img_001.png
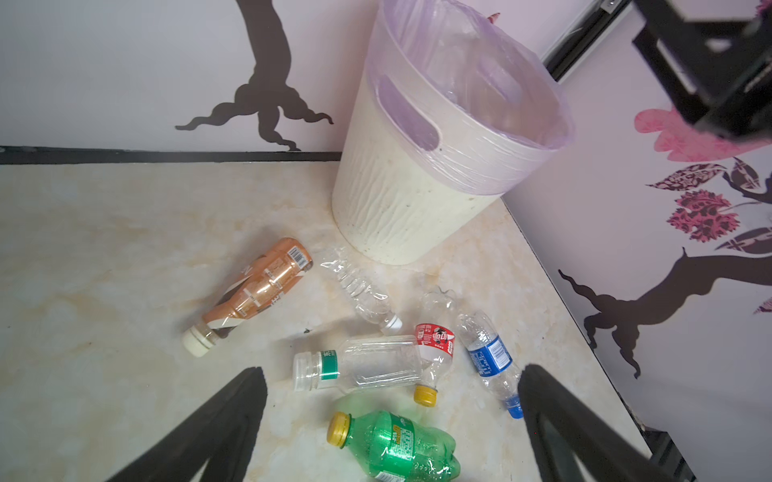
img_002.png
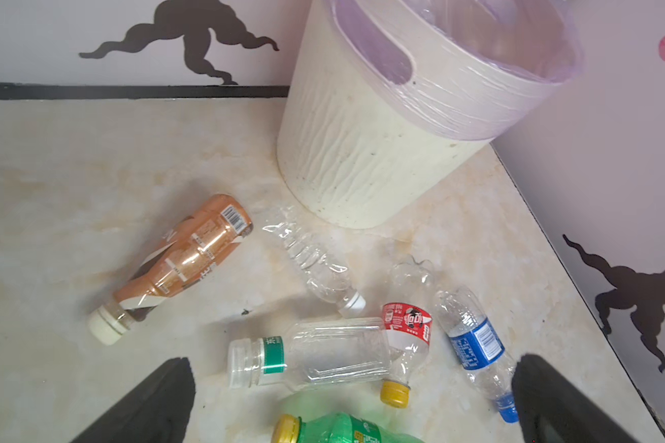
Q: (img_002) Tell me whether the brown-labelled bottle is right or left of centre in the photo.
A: left
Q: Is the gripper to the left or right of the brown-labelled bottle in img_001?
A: right
